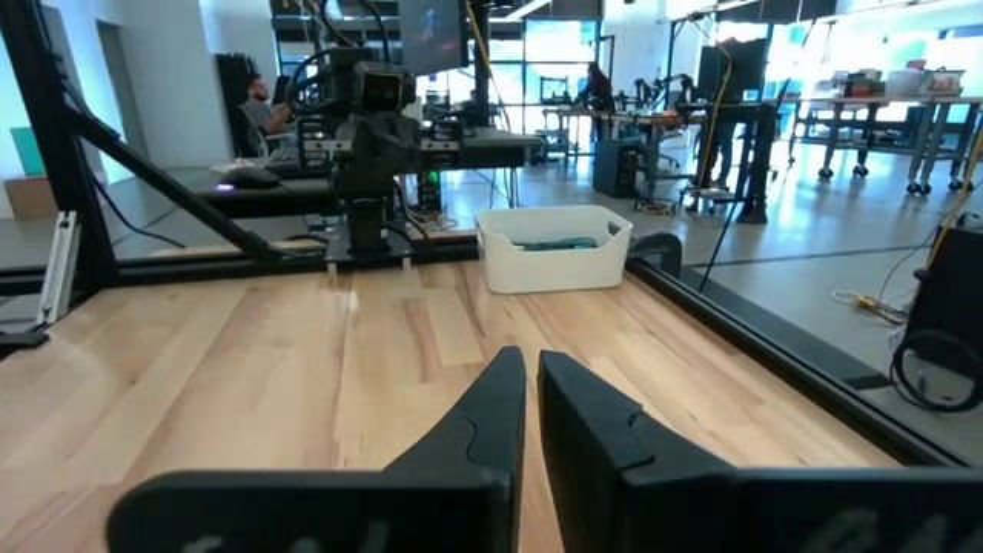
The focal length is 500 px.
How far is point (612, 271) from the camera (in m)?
0.650
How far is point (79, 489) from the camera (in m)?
0.332
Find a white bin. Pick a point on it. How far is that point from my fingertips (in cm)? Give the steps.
Where the fingertips would meet: pixel (536, 364), depth ≈ 10.9 cm
White bin: pixel (564, 269), depth ≈ 63.5 cm
Forward = object depth − fingertip depth = 63.5 − 10.9 = 52.6 cm
Right of the fingertips ≈ 8.6 cm
Down from the fingertips ≈ -3.1 cm
Total distance = √(forward² + right² + down²) = √(52.6² + 8.6² + (-3.1)²) = 53.4 cm
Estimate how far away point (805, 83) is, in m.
4.474
